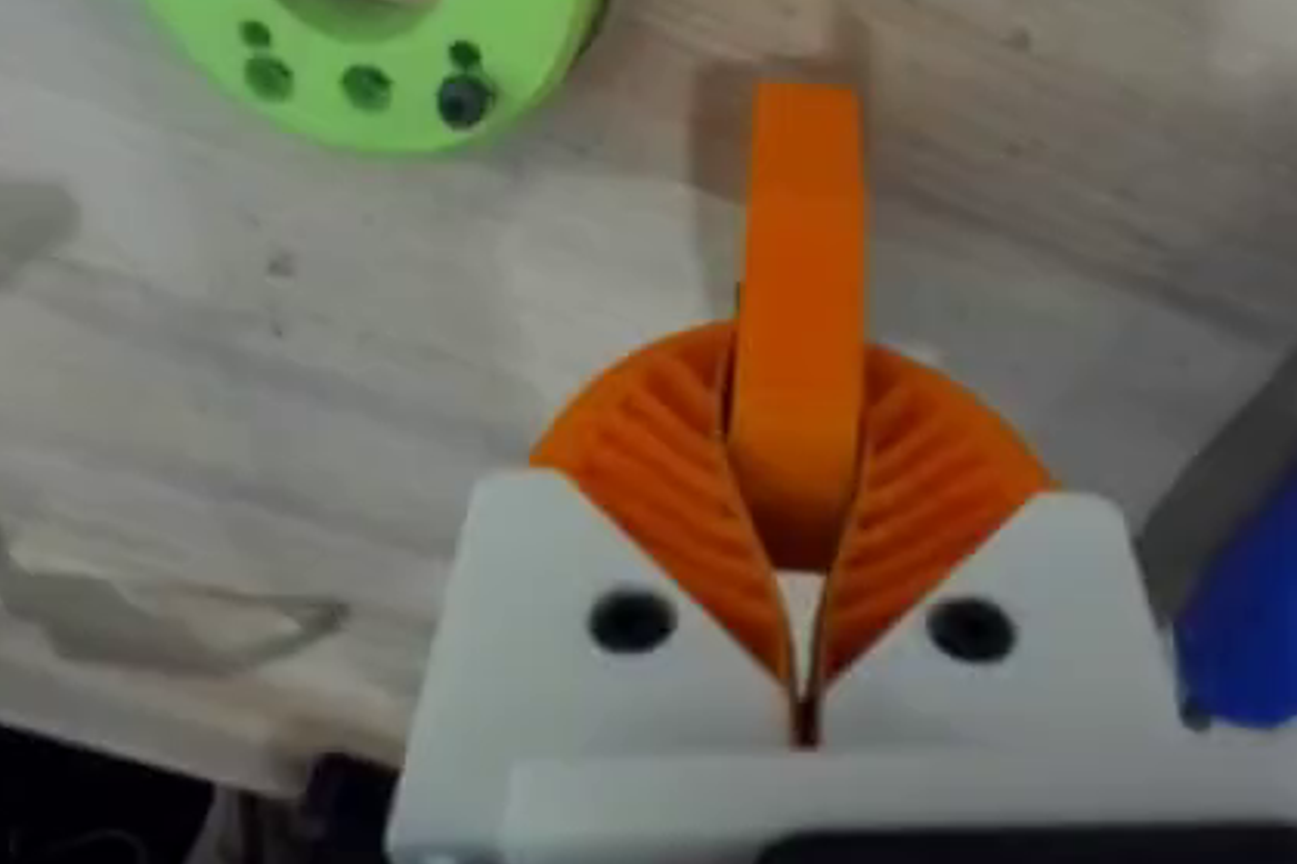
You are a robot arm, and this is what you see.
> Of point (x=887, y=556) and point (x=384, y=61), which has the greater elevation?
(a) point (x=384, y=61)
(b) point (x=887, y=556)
(b)
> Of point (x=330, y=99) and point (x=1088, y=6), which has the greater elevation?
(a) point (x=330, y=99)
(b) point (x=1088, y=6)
(a)
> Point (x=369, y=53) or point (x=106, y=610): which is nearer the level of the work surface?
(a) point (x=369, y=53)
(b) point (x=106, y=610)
(b)
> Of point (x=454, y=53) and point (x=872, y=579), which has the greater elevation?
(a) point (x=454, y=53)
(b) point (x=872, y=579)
(b)
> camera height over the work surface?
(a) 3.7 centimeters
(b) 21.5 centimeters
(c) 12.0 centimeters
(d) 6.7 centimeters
(b)
